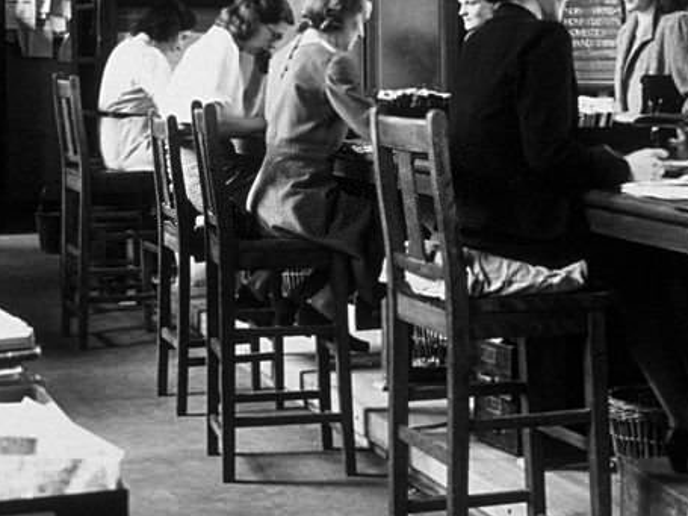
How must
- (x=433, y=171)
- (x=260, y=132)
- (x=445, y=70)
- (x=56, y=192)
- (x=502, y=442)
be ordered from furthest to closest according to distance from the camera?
1. (x=56, y=192)
2. (x=445, y=70)
3. (x=260, y=132)
4. (x=502, y=442)
5. (x=433, y=171)

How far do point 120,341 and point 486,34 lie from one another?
140 inches

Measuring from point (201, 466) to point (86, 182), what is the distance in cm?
206

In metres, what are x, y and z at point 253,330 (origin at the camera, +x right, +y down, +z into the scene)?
(-0.28, 0.22, 4.69)

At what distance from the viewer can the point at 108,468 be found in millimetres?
1614

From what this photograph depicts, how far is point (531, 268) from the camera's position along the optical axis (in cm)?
343

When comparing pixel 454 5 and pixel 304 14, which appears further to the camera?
pixel 454 5

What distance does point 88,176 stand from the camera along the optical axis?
21.3 ft

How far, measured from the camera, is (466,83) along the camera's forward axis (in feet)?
12.2

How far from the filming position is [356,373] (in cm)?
552

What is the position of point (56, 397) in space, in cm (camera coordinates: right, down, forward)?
(-108, 52, 570)

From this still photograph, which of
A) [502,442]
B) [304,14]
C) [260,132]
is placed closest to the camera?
[502,442]

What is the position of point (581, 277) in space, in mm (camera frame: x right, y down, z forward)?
(534, 43, 3438)

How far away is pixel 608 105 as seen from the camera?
24.5 feet

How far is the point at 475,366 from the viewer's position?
4.66 m

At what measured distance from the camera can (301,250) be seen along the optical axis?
4.76 m

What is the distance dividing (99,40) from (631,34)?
11.6 ft

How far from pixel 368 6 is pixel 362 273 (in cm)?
99

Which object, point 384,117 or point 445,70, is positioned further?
point 445,70

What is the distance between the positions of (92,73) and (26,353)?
7.12m

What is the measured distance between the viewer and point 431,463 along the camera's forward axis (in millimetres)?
4579

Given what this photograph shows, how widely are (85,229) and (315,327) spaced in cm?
212

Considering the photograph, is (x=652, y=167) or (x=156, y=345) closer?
(x=652, y=167)
